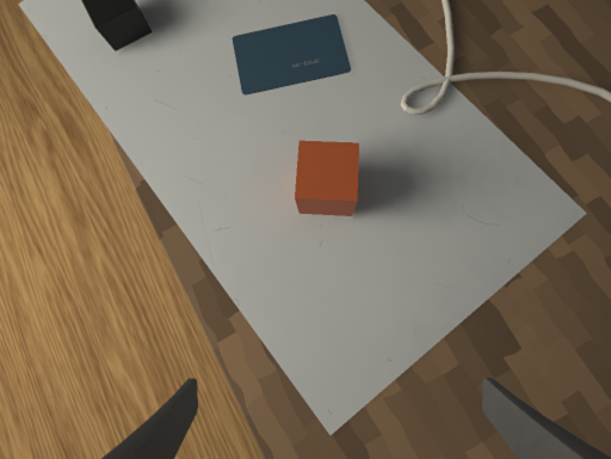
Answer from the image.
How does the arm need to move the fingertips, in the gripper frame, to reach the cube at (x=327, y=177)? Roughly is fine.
Left: 0.00 m, up: 0.09 m and forward: 0.08 m.
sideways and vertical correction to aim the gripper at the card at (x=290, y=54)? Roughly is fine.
Left: 0.03 m and up: 0.19 m.
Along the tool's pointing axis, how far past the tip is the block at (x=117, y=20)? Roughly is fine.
0.14 m.
